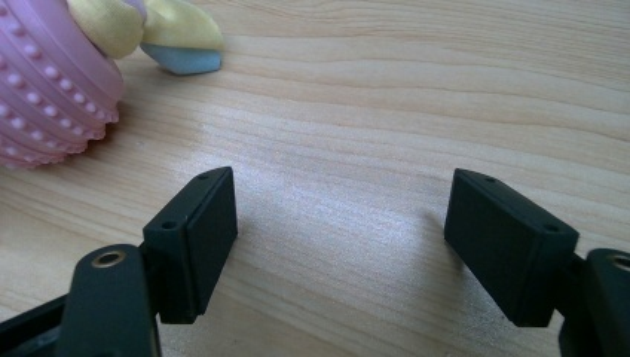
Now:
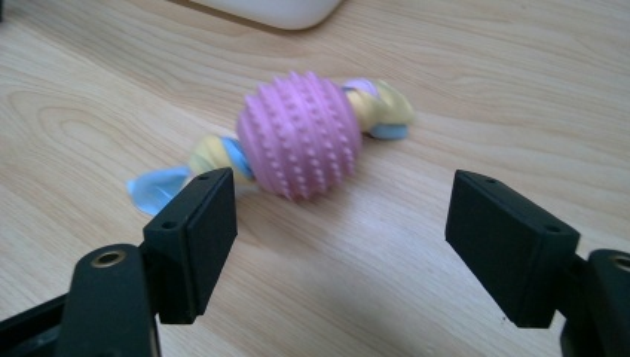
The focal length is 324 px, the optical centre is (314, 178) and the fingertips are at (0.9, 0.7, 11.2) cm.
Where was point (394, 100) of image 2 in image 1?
[180, 13]
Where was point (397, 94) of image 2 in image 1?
[188, 7]
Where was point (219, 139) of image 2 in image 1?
out of view
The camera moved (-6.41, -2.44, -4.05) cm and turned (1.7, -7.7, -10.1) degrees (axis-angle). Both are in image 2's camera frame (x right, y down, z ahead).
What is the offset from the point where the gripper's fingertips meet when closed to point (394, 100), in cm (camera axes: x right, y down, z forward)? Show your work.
In image 1: (180, 13)
Lens distortion: small
Corrected for the turn = (180, 13) rotated by (-1.7, 7.7, 10.1) degrees = (258, 15)
Shift in x = 258 − 394 = -136 px
Pixels from centre = 258 − 314 = -56 px
Depth = (focal length × move right − pixels from centre × move ahead) ÷ shift = (324 × (-6.41) − (-56) × (-4.05)) ÷ (-136) = (-2076.84 − 226.8) ÷ (-136) = -2303.64 ÷ (-136) = 16.9 cm
Right of the camera = (x − centre x) × depth ÷ focal length = (394 − 314) × 16.9 ÷ 324 = 4.2 cm
Down from the camera = (y − centre y) × depth ÷ focal length = (100 − 178) × 16.9 ÷ 324 = -4.1 cm
From the fingertips = (right, down, depth) − fingertips = (4.2, -4.1, 16.9) − (0.9, 0.7, 11.2) = (3.3, -4.8, 5.7) cm
If I closed now, would that point be between the fingertips? no
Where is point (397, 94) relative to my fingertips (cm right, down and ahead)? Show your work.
In image 1: (188, 7)
Lens distortion: small
Corrected for the turn = (188, 7) rotated by (-1.7, 7.7, 10.1) degrees = (266, 10)
Shift in x = 266 − 397 = -131 px
Pixels from centre = 266 − 314 = -48 px
Depth = (focal length × move right − pixels from centre × move ahead) ÷ shift = (324 × (-6.41) − (-48) × (-4.05)) ÷ (-131) = (-2076.84 − 194.4) ÷ (-131) = -2271.24 ÷ (-131) = 17.3 cm
Right of the camera = (x − centre x) × depth ÷ focal length = (397 − 314) × 17.3 ÷ 324 = 4.4 cm
Down from the camera = (y − centre y) × depth ÷ focal length = (94 − 178) × 17.3 ÷ 324 = -4.5 cm
From the fingertips = (right, down, depth) − fingertips = (4.4, -4.5, 17.3) − (0.9, 0.7, 11.2) = (3.5, -5.2, 6.1) cm
If I closed now, would that point be between the fingertips? no
